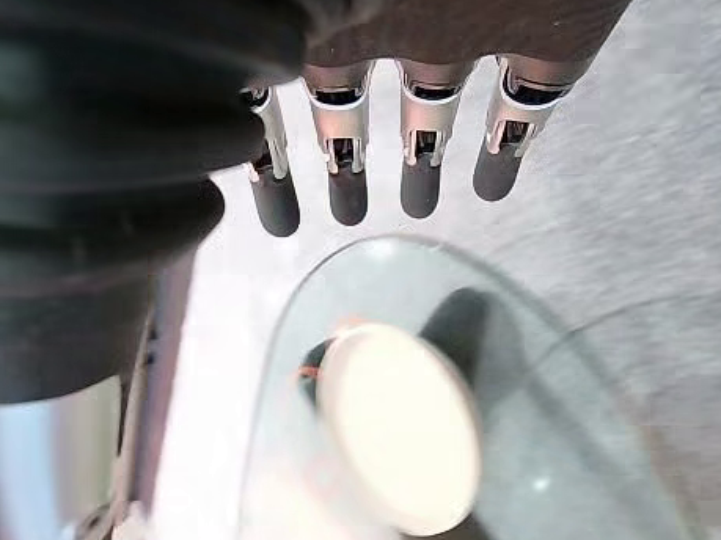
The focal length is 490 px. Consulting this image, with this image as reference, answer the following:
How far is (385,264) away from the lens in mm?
440

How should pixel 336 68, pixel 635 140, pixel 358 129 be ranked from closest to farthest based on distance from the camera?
pixel 336 68 → pixel 358 129 → pixel 635 140

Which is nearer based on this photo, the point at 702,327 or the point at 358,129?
the point at 358,129

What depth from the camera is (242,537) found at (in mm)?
778

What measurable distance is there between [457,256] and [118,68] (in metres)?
0.356

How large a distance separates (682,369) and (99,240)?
0.751 m

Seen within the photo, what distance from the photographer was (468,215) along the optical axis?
82.2cm

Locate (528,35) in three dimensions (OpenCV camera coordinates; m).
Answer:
(0.028, -0.039, 0.089)

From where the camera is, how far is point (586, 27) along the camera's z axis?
0.282 feet

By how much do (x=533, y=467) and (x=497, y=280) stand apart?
0.490ft

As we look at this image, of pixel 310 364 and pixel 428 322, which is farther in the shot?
pixel 310 364

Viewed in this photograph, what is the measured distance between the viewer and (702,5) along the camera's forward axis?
0.569 m

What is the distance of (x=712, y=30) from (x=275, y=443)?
2.298ft

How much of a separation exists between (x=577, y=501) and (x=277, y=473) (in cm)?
42.1

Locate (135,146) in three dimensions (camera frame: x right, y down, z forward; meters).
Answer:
(-0.021, -0.011, 0.050)

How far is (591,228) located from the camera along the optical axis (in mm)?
690

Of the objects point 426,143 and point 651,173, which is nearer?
point 426,143

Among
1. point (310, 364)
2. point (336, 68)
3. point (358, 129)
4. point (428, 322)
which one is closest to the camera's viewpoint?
point (336, 68)

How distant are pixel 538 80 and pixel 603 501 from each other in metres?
0.333

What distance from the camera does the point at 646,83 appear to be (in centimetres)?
61.6

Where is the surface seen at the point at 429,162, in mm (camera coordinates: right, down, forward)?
(22, -34, 165)

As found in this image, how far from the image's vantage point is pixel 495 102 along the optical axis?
0.143 metres

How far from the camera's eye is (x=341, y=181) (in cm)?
16.7
